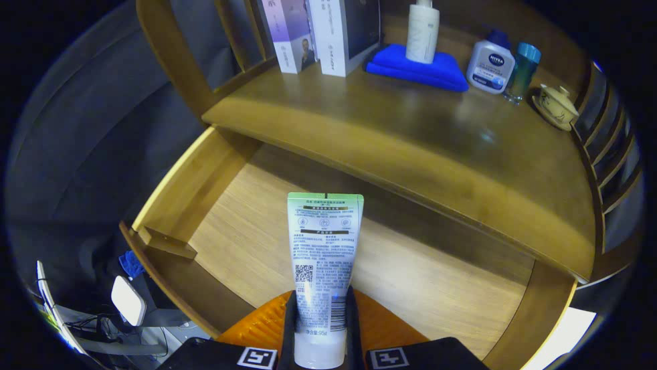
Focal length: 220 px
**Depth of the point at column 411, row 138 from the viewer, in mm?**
183 millimetres.

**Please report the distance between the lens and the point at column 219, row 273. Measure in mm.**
237 millimetres.

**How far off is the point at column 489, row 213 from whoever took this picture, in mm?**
136 millimetres.

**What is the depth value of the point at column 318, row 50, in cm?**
22.4 centimetres.

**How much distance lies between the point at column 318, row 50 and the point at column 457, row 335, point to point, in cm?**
43.2 centimetres.

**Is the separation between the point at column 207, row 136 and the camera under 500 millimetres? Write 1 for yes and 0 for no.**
1

